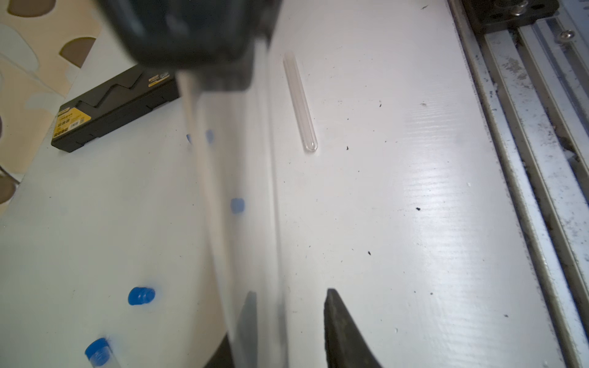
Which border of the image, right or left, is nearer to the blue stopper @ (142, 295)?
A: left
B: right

A: left

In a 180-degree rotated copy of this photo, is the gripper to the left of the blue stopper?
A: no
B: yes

B: yes

